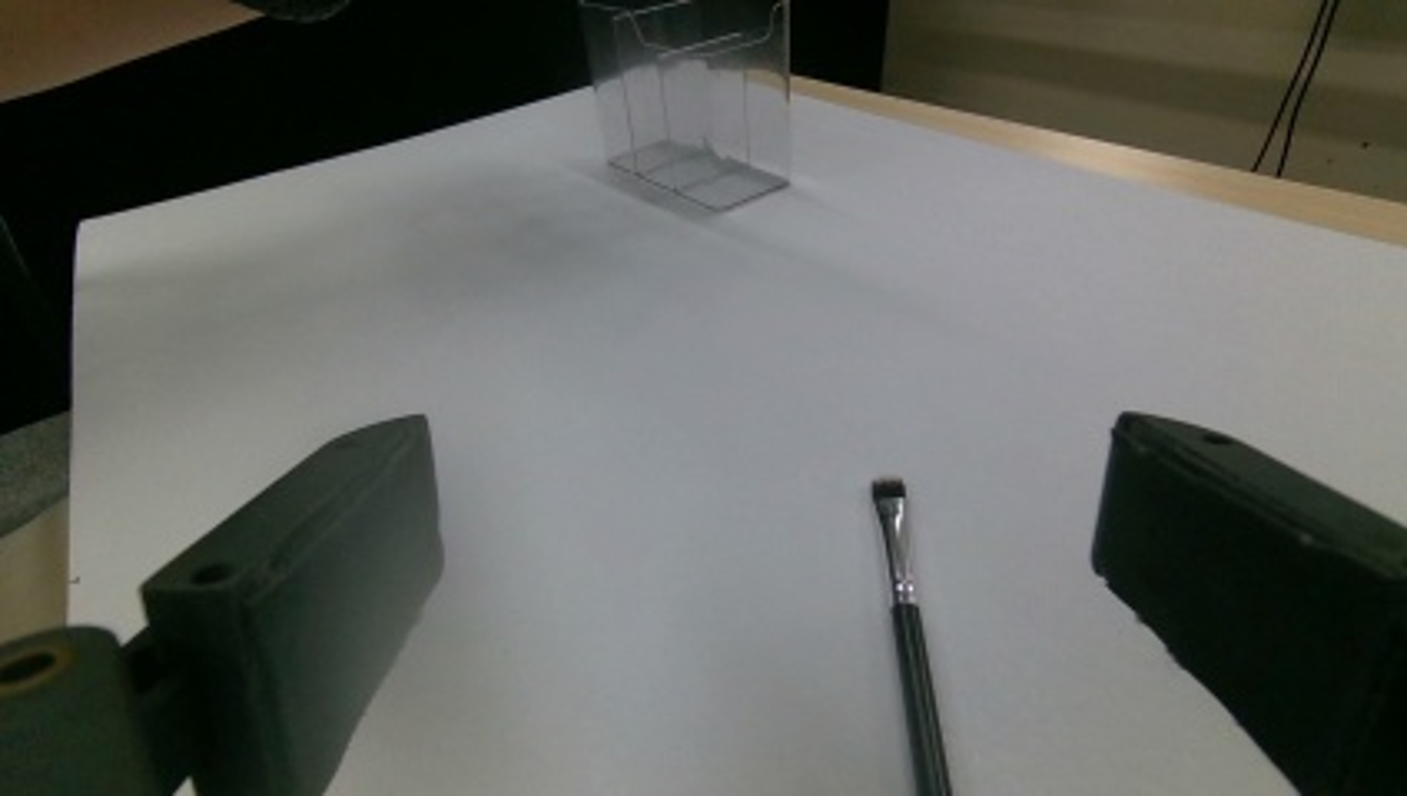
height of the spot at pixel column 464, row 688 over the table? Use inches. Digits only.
0.0

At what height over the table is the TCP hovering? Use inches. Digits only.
3.7

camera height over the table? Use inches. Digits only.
6.7

